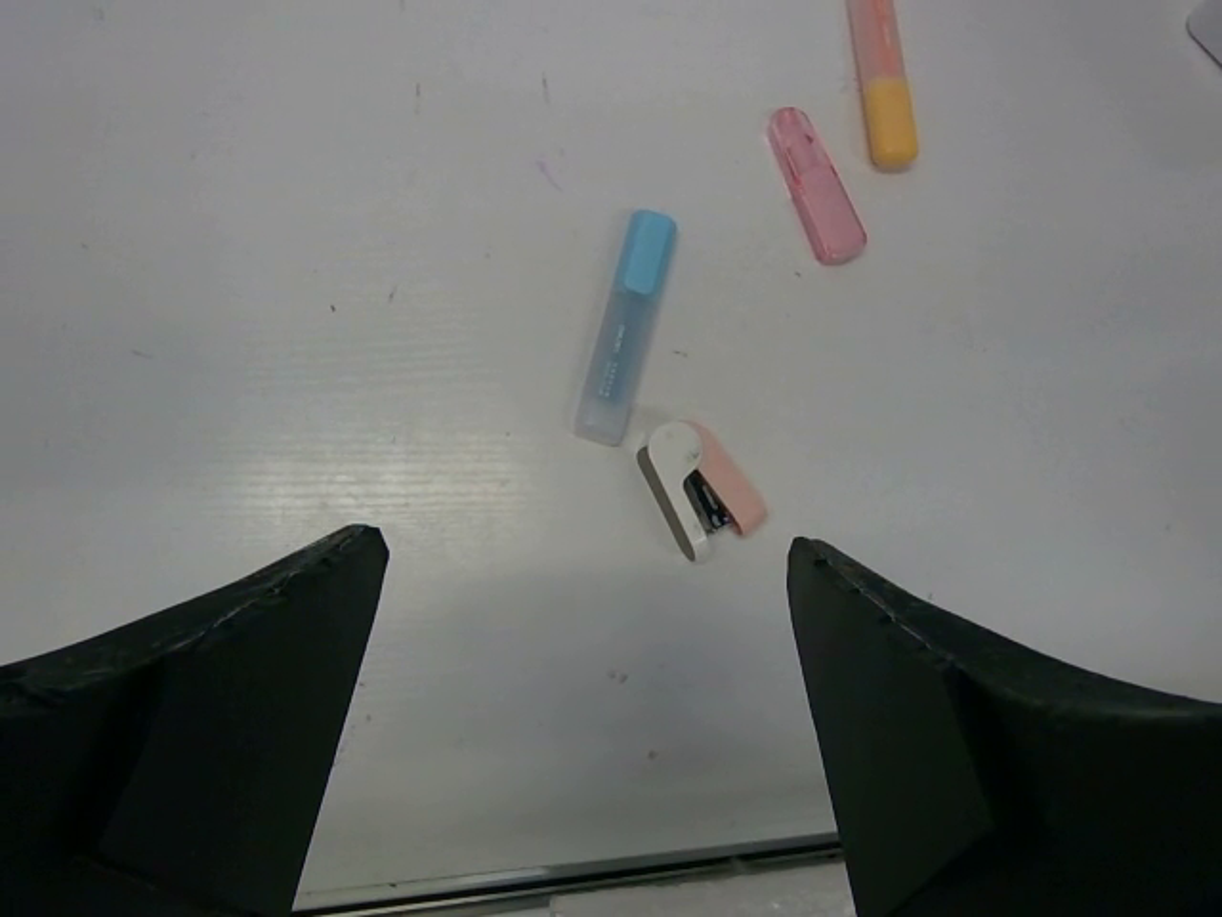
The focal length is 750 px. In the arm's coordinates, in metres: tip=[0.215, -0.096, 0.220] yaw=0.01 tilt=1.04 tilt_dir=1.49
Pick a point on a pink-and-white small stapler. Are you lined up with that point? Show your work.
Pink-and-white small stapler: at (701, 491)
Spot straight below the gripper: (527, 564)
Offset right in the picture ≈ 0.078 m
Offset up in the picture ≈ 0.033 m
Picture right, in the arm's axes = (cos(yaw), sin(yaw)) = (cos(0.01), sin(0.01)) = (1.000, 0.010)
Picture up, in the arm's axes = (-sin(yaw), cos(yaw)) = (-0.010, 1.000)
Move = offset right * picture right + offset up * picture up = 0.078 * (1.000, 0.010) + 0.033 * (-0.010, 1.000) = (0.078, 0.034) m
Target = tip + move = (0.215, -0.096) + (0.078, 0.034) = (0.293, -0.062) m
Length of the move = sqrt(0.078^2 + 0.034^2) = 0.085 m
Lined up (within 0.02 m)? 0.085 >= 0.02, so no
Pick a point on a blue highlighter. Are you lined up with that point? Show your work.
Blue highlighter: at (625, 333)
Spot straight below the gripper: (527, 564)
Offset right in the picture ≈ 0.043 m
Offset up in the picture ≈ 0.110 m
Picture right, in the arm's axes = (cos(yaw), sin(yaw)) = (cos(0.01), sin(0.01)) = (1.000, 0.010)
Picture up, in the arm's axes = (-sin(yaw), cos(yaw)) = (-0.010, 1.000)
Move = offset right * picture right + offset up * picture up = 0.043 * (1.000, 0.010) + 0.110 * (-0.010, 1.000) = (0.042, 0.110) m
Target = tip + move = (0.215, -0.096) + (0.042, 0.110) = (0.257, 0.014) m
Length of the move = sqrt(0.042^2 + 0.110^2) = 0.118 m
Lined up (within 0.02 m)? 0.118 >= 0.02, so no
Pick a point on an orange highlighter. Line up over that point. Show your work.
Orange highlighter: at (875, 62)
Spot straight below the gripper: (527, 564)
Offset right in the picture ≈ 0.174 m
Offset up in the picture ≈ 0.264 m
Picture right, in the arm's axes = (cos(yaw), sin(yaw)) = (cos(0.01), sin(0.01)) = (1.000, 0.010)
Picture up, in the arm's axes = (-sin(yaw), cos(yaw)) = (-0.010, 1.000)
Move = offset right * picture right + offset up * picture up = 0.174 * (1.000, 0.010) + 0.264 * (-0.010, 1.000) = (0.171, 0.266) m
Target = tip + move = (0.215, -0.096) + (0.171, 0.266) = (0.386, 0.170) m
Length of the move = sqrt(0.171^2 + 0.266^2) = 0.316 m
Already lined up (within 0.02 m)? 0.316 >= 0.02, so no
